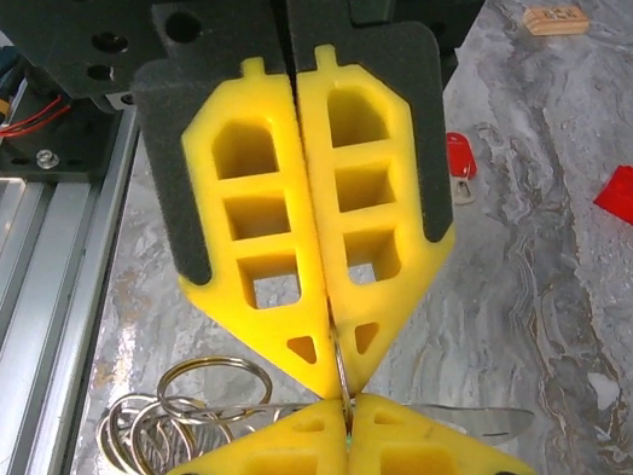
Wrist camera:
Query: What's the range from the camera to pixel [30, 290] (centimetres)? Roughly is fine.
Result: 28 centimetres.
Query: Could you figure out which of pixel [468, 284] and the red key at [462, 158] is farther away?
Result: The red key at [462, 158].
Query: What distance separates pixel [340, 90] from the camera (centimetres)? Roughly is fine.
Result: 8 centimetres.
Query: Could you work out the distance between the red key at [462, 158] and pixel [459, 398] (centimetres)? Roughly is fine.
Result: 19 centimetres.
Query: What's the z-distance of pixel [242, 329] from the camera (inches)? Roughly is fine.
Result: 3 inches.
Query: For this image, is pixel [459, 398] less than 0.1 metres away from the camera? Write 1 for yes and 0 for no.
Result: 0
